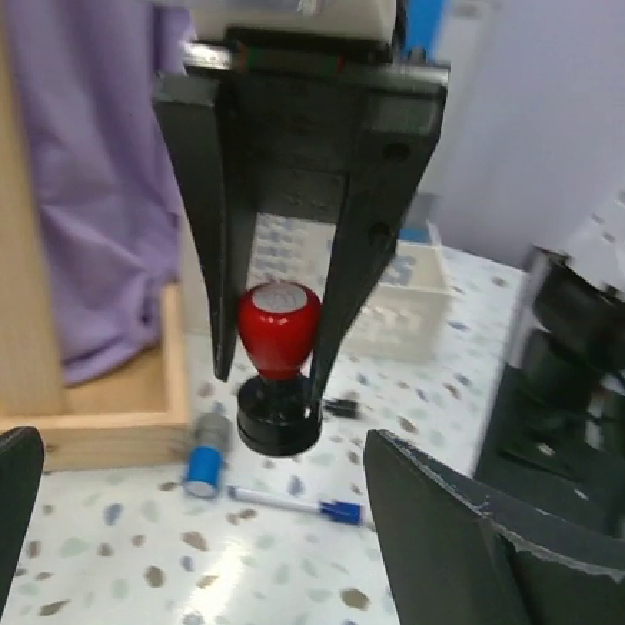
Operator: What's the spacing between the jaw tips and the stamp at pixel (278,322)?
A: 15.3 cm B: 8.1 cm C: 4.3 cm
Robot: B
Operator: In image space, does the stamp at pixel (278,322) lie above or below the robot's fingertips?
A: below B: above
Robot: B
